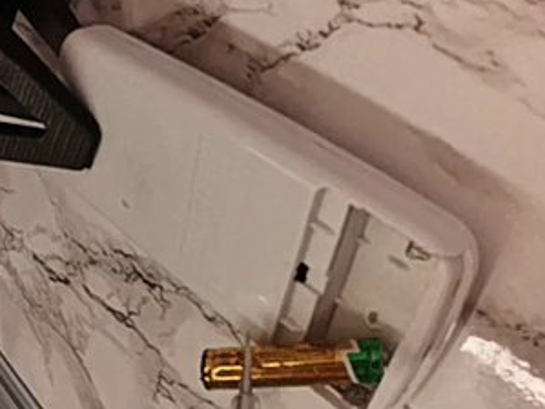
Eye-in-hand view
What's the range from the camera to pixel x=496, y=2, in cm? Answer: Approx. 12.2cm.
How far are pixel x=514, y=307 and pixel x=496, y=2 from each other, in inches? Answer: Approx. 2.5in.
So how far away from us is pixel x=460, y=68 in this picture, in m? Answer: Approx. 0.129m.
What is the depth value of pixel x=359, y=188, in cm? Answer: Approx. 12.8cm.
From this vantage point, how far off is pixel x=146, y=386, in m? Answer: Approx. 0.212m.
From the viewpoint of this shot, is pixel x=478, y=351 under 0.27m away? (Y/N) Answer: Y.
